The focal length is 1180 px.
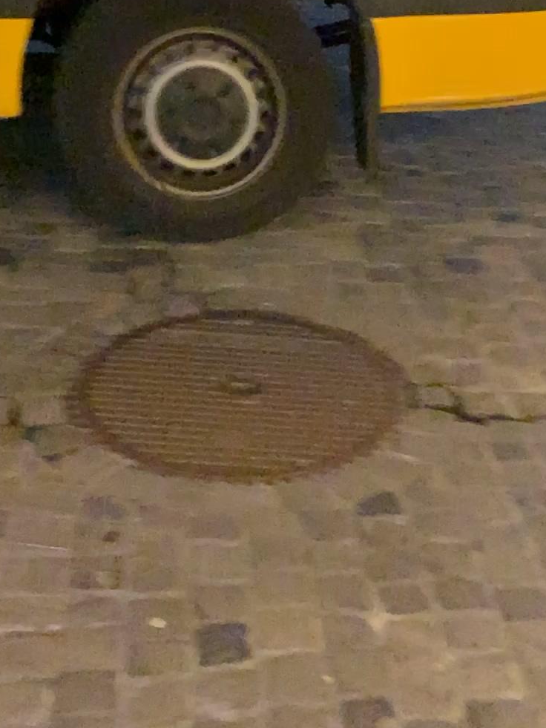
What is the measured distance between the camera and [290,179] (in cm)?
319

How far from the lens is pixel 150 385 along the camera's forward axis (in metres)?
2.56

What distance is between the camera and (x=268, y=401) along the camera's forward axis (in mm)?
2513

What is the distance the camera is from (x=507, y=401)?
253 cm

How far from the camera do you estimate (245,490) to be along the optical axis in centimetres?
222

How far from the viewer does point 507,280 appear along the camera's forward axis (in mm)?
3049

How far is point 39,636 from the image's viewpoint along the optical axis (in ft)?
6.01

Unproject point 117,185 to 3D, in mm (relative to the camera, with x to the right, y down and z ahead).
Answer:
(-421, -485, 3258)

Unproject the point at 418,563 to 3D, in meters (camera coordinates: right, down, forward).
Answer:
(0.25, 0.34, 2.02)

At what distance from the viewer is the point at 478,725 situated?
168 cm

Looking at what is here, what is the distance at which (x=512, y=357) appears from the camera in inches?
106

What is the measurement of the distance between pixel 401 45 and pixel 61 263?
3.44 feet

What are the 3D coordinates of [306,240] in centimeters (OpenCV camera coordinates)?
(9, -33, 322)
